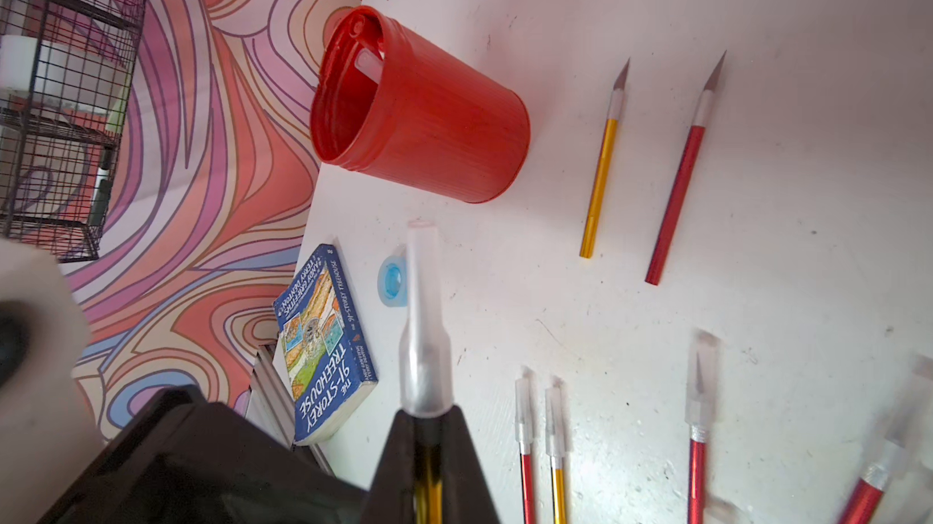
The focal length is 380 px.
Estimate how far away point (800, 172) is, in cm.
20.1
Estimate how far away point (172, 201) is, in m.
0.564
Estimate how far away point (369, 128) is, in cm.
23.7
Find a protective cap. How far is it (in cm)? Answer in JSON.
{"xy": [423, 330], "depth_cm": 9.8}
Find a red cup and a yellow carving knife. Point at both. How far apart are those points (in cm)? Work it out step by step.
Red cup: at (426, 118), depth ≈ 25.5 cm
Yellow carving knife: at (429, 484), depth ≈ 8.1 cm
Gap across the image ≈ 11.1 cm
Depth gap = 25.5 - 8.1 = 17.4 cm
Total distance = sqrt(gap across the image^2 + depth gap^2) = sqrt(11.1^2 + 17.4^2) = 20.6 cm
